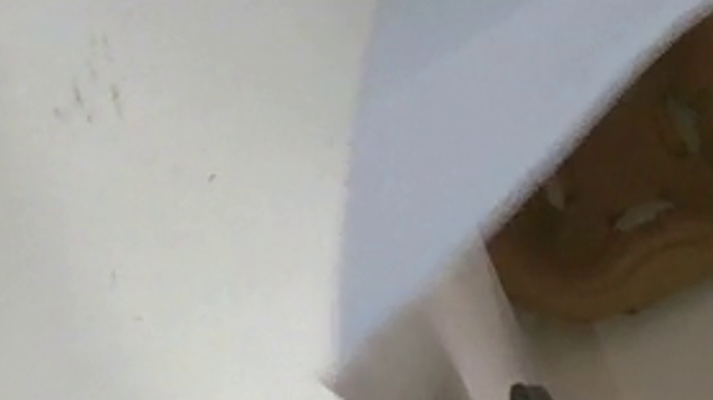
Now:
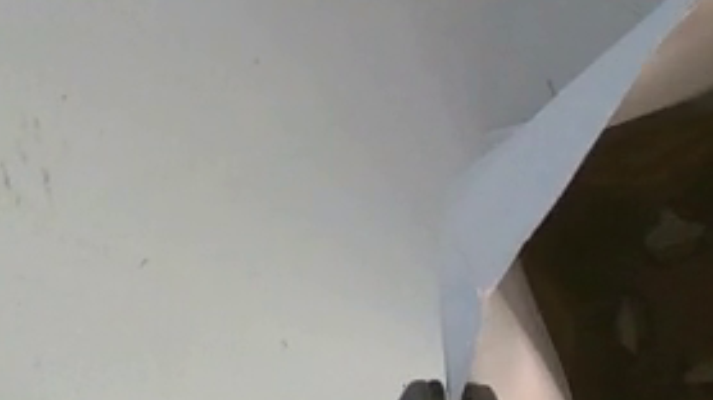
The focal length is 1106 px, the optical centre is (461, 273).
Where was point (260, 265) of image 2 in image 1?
[326, 180]
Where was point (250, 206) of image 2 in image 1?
[315, 120]
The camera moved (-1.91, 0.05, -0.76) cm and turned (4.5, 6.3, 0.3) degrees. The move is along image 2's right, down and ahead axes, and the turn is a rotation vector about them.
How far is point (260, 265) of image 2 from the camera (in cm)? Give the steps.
Same point in image 1: (326, 180)
Lens distortion: small
Without the rotation = (326, 180) rotated by (-4.5, -6.3, -0.3) degrees = (201, 267)
Parallax in x = 201 - 260 = -59 px
Pixels from centre = 201 - 461 = -260 px
Depth = (focal length * move right - pixels from centre * move ahead) / parallax = (1106 * (-1.91) - (-260) * (-0.76)) / (-59) = (-2112.46 - 197.6) / (-59) = -2310.06 / (-59) = 39.2 cm
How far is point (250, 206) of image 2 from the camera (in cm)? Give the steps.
Same point in image 1: (315, 120)
Lens distortion: small
Without the rotation = (315, 120) rotated by (-4.5, -6.3, -0.3) degrees = (190, 207)
Parallax in x = 190 - 250 = -60 px
Pixels from centre = 190 - 461 = -271 px
Depth = (focal length * move right - pixels from centre * move ahead) / parallax = (1106 * (-1.91) - (-271) * (-0.76)) / (-60) = (-2112.46 - 205.96) / (-60) = -2318.42 / (-60) = 38.6 cm
